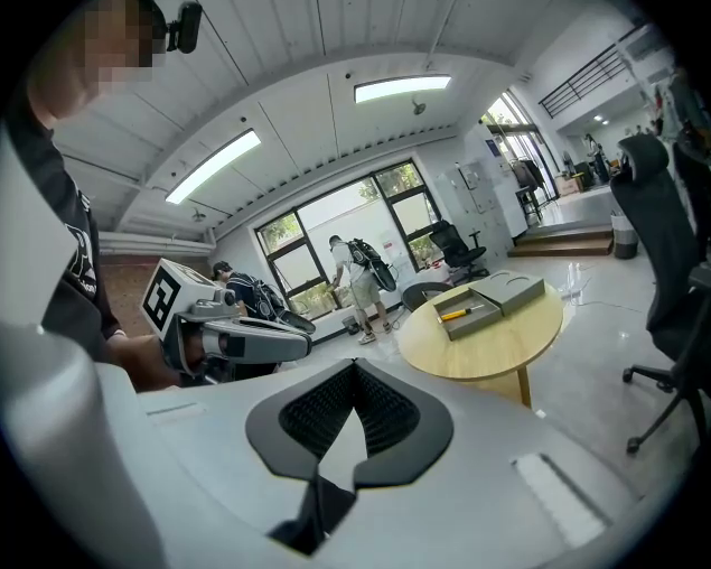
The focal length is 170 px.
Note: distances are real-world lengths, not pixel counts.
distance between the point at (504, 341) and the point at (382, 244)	2.48 metres
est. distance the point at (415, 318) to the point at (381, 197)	2.95 metres
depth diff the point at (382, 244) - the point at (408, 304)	1.48 metres
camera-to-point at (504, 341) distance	0.35 metres
